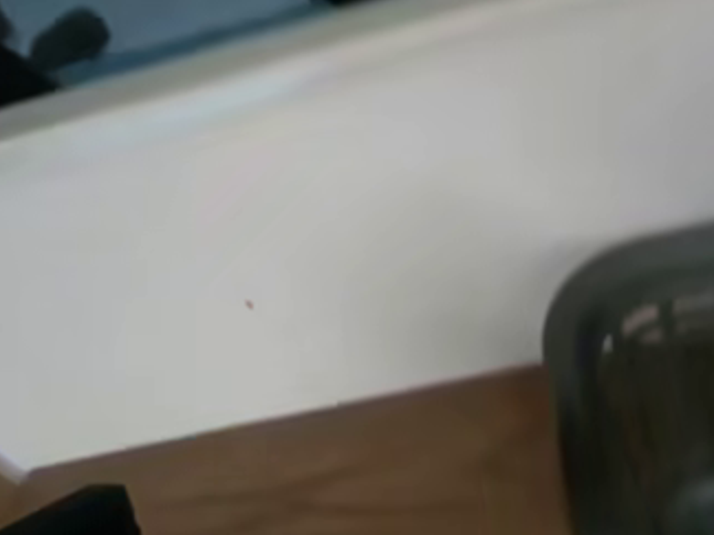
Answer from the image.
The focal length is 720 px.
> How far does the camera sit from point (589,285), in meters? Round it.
0.40
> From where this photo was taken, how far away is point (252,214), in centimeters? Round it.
60
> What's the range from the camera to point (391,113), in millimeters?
530
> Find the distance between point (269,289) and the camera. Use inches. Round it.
26
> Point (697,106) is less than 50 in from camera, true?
Yes.
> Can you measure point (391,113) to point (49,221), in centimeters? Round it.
29
